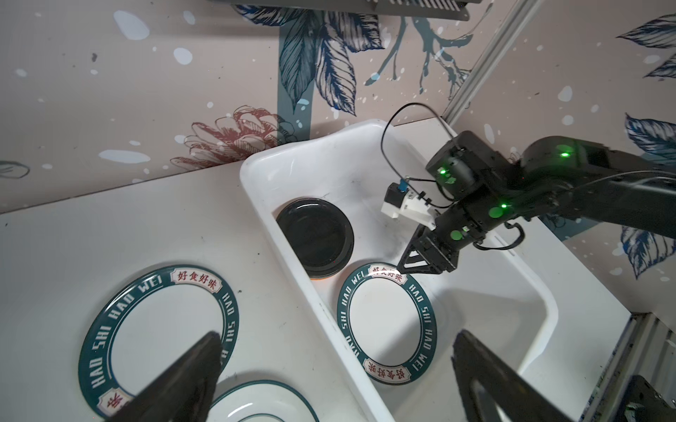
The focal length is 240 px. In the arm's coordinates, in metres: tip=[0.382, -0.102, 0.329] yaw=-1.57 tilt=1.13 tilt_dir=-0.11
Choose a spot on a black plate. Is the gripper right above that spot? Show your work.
Black plate: at (315, 226)
Where the gripper would land: (286, 384)
Gap right in the image ≈ 0.028 m
Gap up in the image ≈ 0.234 m
Image right, in the arm's axes = (cos(yaw), sin(yaw)) = (cos(-1.57), sin(-1.57)) = (0.001, -1.000)
Image up, in the arm's axes = (-sin(yaw), cos(yaw)) = (1.000, 0.001)
Move = gap right × image right + gap up × image up = 0.028 × (0.001, -1.000) + 0.234 × (1.000, 0.001) = (0.234, -0.028) m
Goal = tip + move = (0.382, -0.102) + (0.234, -0.028) = (0.616, -0.130) m
Distance to move = √(0.234² + (-0.028)²) = 0.236 m
Lined up (within 0.02 m)? 0.236 ≥ 0.02, so no
